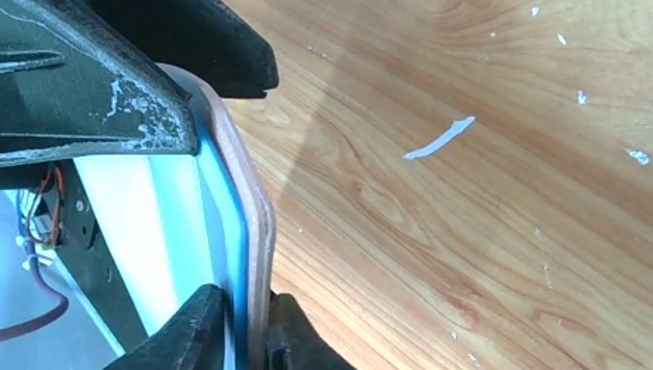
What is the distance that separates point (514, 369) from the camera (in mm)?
224

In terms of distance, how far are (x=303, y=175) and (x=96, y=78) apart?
0.546ft

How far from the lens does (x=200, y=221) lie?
13.7cm

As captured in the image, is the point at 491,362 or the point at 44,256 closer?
the point at 491,362

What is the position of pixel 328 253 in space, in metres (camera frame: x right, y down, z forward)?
(0.000, 0.033, 0.283)

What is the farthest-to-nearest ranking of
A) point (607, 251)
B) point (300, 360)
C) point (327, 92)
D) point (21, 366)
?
point (21, 366) → point (327, 92) → point (607, 251) → point (300, 360)

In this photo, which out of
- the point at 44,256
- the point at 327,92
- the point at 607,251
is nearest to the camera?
the point at 607,251

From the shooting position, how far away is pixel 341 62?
27.6 cm

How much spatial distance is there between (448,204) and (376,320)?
6.2 centimetres

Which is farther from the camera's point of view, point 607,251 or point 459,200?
point 459,200

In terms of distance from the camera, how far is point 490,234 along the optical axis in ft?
0.756

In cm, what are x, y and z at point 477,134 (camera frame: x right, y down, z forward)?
(5.6, -1.8, 23.3)

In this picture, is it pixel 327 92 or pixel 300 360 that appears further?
pixel 327 92

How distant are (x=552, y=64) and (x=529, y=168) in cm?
3.6

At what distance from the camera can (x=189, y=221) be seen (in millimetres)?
141

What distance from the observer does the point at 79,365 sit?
17.99 inches

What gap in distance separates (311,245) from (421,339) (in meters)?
0.070

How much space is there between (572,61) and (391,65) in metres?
0.073

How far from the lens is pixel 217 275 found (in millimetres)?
134

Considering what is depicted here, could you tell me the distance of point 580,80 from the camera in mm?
208

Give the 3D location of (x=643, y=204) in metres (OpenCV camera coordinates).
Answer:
(0.098, 0.007, 0.196)

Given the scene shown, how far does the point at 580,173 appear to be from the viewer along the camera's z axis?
20.9 cm

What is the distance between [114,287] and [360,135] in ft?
0.778
